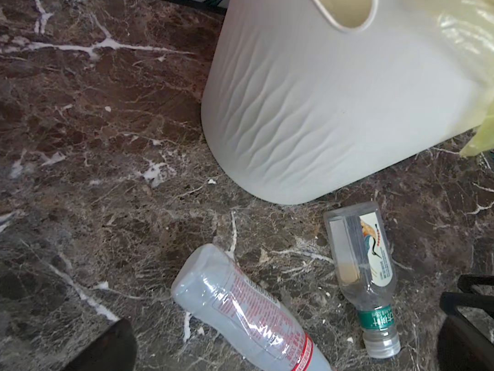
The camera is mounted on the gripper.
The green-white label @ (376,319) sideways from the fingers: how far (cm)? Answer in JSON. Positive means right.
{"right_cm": 10.4}
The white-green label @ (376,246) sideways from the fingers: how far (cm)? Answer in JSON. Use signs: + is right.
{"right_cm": 10.6}
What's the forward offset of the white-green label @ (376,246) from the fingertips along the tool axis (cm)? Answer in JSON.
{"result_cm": 21.3}
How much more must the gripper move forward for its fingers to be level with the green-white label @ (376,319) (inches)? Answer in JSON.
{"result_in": 6.8}
